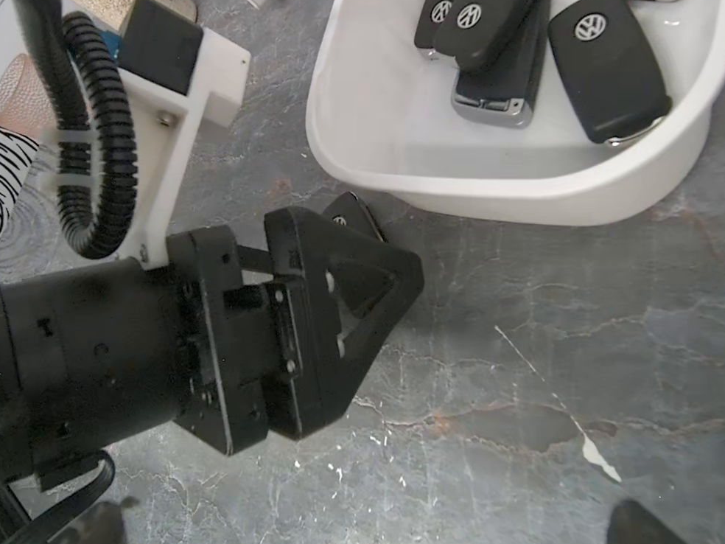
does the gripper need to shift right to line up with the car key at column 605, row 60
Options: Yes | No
Yes
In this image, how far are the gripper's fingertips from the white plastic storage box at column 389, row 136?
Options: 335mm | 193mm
193mm
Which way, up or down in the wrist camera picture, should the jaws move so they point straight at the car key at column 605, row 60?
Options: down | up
up
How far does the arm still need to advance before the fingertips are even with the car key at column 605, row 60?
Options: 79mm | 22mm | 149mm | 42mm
149mm
